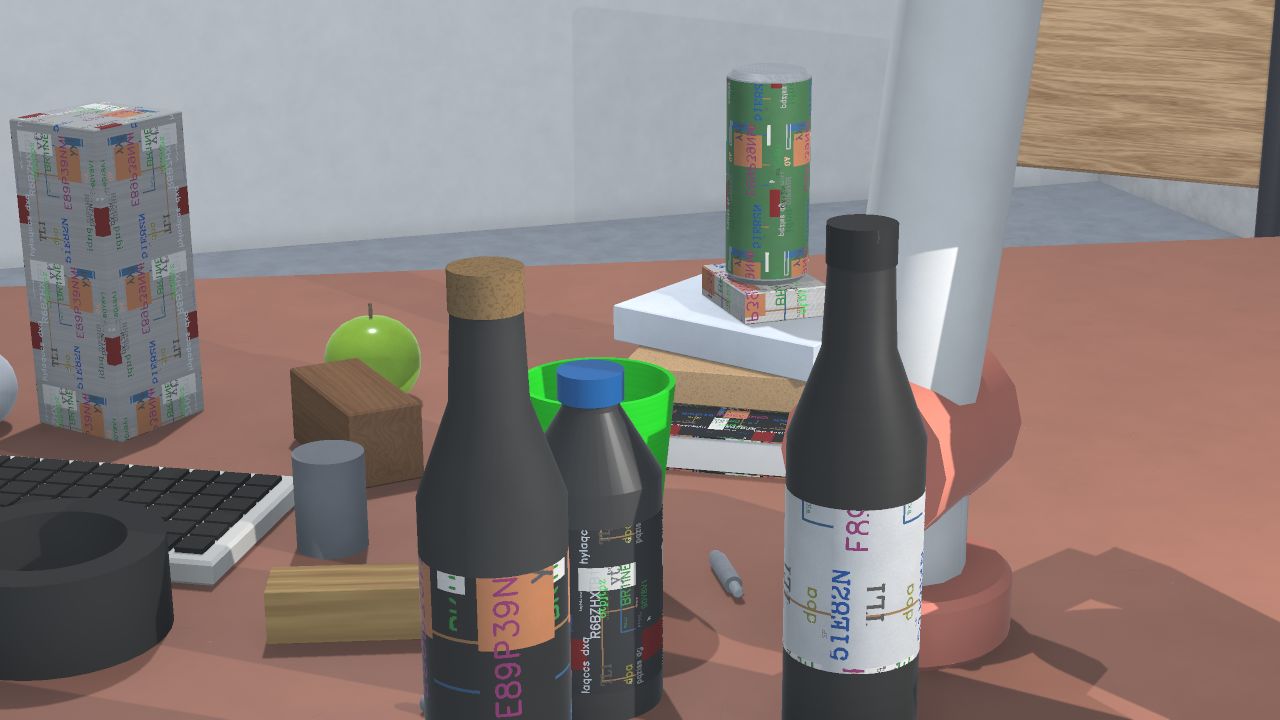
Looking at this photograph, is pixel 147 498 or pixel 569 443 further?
pixel 147 498

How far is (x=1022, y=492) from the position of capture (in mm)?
1167

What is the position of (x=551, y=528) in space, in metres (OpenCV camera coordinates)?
(-0.034, 0.065, 0.775)

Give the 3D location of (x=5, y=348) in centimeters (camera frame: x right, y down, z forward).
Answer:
(-46.2, -0.8, 145.4)

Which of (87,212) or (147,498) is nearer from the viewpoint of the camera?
(147,498)

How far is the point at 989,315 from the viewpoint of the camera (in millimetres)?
926

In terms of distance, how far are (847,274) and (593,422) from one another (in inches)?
5.25

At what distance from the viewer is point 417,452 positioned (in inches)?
46.79

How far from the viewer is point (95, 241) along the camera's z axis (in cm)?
122.2

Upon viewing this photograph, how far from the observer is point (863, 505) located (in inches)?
32.74

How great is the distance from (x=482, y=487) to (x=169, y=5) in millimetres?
3660

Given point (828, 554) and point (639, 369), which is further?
point (639, 369)

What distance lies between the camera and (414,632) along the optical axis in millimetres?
981

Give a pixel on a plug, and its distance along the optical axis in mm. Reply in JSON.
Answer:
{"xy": [726, 573], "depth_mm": 1035}

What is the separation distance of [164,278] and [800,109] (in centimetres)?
41.5

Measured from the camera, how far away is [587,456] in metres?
0.869

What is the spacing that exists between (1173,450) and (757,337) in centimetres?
26.6

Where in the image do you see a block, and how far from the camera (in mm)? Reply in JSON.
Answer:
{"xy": [342, 603], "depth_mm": 974}

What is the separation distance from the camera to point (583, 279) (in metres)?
1.628
